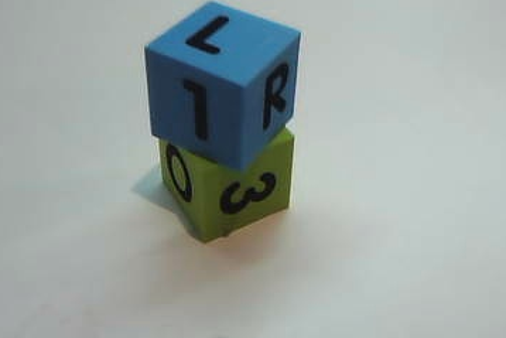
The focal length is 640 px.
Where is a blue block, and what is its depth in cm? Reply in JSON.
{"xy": [224, 68], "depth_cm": 26.4}
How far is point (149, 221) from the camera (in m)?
0.33
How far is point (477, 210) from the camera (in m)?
0.35
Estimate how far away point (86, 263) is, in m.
0.30
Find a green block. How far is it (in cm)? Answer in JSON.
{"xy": [221, 200], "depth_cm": 30.5}
